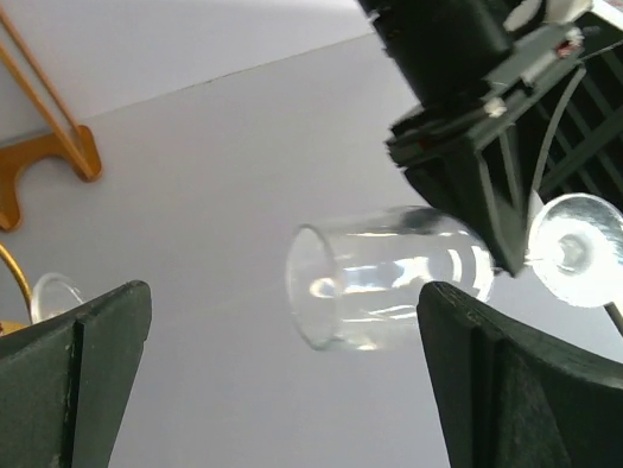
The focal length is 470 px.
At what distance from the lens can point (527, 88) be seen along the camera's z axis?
229 mm

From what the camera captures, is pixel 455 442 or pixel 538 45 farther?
pixel 538 45

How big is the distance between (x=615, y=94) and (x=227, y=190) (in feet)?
6.081

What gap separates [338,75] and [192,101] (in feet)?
0.875

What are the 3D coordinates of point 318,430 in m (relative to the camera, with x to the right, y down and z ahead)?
(0.010, 0.277, 0.657)

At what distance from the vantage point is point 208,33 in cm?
72.9

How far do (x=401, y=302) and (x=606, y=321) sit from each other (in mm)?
690

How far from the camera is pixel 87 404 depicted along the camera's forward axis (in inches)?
4.04

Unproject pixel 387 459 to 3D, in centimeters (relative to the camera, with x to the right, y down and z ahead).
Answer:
(10.6, 31.5, 65.1)

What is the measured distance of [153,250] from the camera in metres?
0.724

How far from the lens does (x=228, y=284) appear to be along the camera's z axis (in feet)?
2.349

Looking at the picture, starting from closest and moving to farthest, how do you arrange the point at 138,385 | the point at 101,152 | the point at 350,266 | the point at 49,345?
the point at 49,345 < the point at 350,266 < the point at 138,385 < the point at 101,152

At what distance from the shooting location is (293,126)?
2.663 feet

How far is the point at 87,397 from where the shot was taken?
0.102 metres

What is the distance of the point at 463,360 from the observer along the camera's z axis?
11.1 cm

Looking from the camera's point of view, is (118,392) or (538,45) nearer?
(118,392)

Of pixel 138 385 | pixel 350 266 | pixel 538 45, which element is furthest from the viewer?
pixel 138 385

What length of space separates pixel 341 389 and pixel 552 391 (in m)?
0.637

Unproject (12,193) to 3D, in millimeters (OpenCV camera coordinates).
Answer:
(-466, -64, 720)

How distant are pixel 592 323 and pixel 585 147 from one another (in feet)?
5.143

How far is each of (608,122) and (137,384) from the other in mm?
2000

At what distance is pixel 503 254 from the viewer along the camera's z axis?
0.242m

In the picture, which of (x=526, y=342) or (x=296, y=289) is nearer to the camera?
(x=526, y=342)
